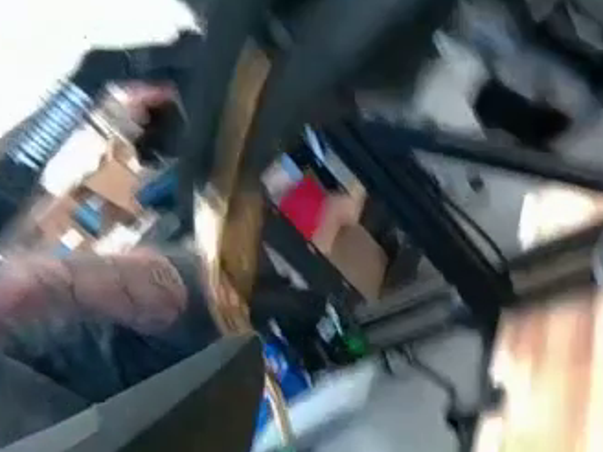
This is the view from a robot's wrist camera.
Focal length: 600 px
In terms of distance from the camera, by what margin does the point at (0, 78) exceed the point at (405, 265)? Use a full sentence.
The distance from the camera to the point at (0, 78) exceeds that to the point at (405, 265) by 2.156m.
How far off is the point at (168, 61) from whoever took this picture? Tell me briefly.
The point at (168, 61) is at a depth of 0.601m.
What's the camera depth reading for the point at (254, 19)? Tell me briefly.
The point at (254, 19) is at a depth of 0.138m.
